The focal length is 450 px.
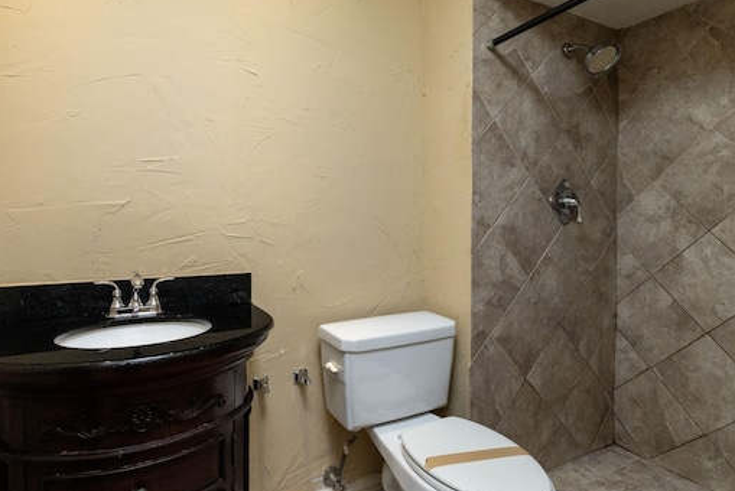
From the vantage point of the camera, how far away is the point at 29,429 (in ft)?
3.04

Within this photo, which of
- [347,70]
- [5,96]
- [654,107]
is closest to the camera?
[5,96]

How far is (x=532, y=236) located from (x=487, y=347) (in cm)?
48

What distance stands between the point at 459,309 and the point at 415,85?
3.00ft

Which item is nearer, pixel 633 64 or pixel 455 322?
pixel 455 322

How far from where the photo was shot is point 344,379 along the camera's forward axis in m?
1.53

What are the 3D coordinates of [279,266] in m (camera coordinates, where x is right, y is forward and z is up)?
(-0.32, 1.60, -0.07)

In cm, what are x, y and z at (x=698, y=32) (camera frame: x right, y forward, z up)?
(133, 187, 86)

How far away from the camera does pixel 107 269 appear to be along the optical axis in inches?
52.7

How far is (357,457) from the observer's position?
1816 millimetres

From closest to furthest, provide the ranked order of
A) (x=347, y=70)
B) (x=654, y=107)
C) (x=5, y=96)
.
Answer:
(x=5, y=96)
(x=347, y=70)
(x=654, y=107)

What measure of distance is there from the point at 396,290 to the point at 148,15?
1302 mm

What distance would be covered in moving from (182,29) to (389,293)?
1.20 m

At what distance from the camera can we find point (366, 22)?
5.63 ft

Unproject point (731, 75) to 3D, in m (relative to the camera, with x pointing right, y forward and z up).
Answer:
(1.39, 1.79, 0.65)

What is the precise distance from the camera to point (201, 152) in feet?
4.76

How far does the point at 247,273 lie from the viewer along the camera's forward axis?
153 cm

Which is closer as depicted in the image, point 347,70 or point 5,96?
point 5,96

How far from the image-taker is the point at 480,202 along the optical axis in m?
1.67

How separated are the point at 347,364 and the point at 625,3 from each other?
180cm

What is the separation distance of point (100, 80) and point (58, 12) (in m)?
0.21

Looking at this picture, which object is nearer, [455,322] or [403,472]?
[403,472]

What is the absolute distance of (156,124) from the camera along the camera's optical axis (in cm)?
138
